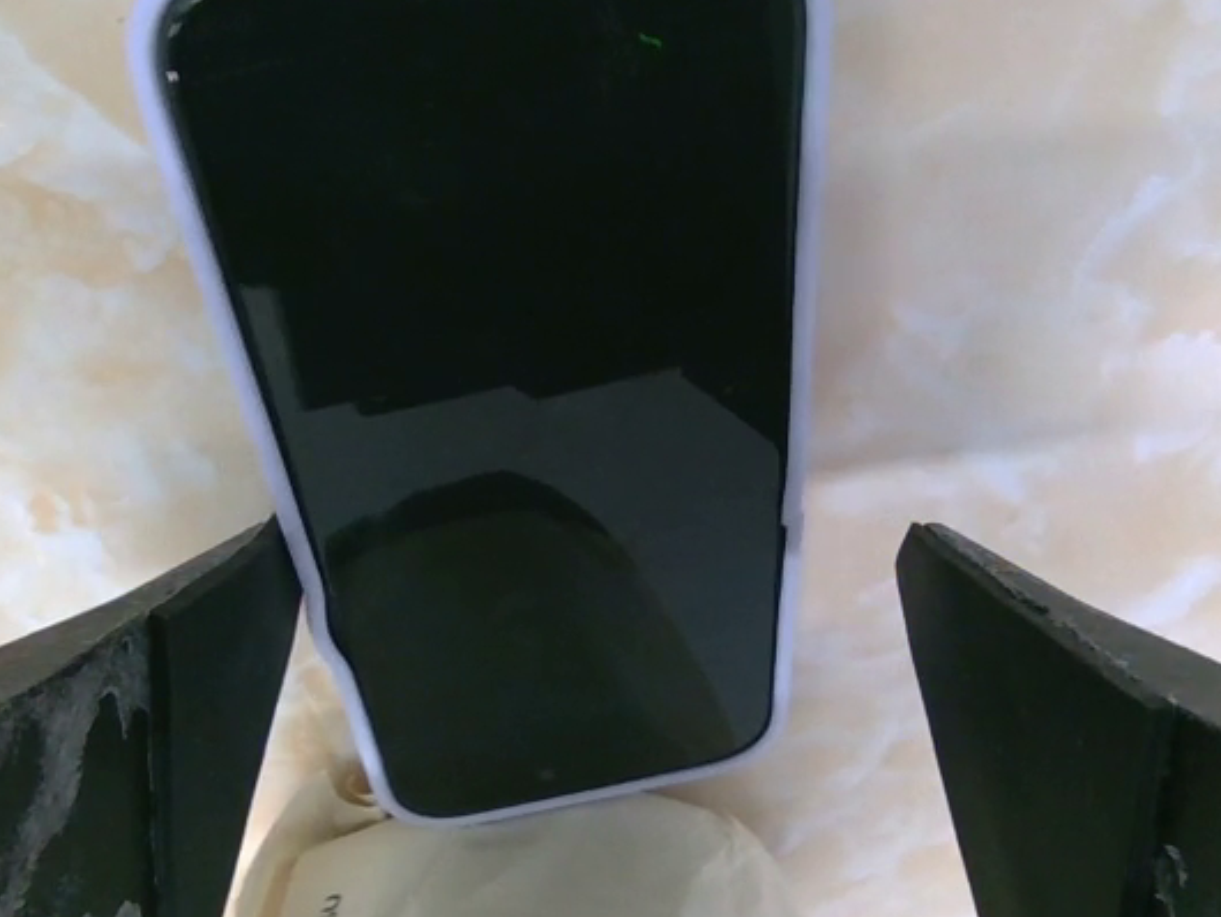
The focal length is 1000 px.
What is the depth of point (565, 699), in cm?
16.8
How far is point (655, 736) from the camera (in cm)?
17.8
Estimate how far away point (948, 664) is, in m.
0.128
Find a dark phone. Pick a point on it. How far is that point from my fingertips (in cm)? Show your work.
Where the fingertips would meet: pixel (600, 548), depth: about 14.9 cm
Dark phone: pixel (487, 120), depth: about 11.3 cm
Forward = object depth - fingertip depth = 11.3 - 14.9 = -3.6 cm
Right of the fingertips: about -1.2 cm
Down from the fingertips: about -5.3 cm
Straight-line distance = sqrt(forward^2 + right^2 + down^2) = sqrt((-3.6)^2 + (-1.2)^2 + (-5.3)^2) = 6.5 cm
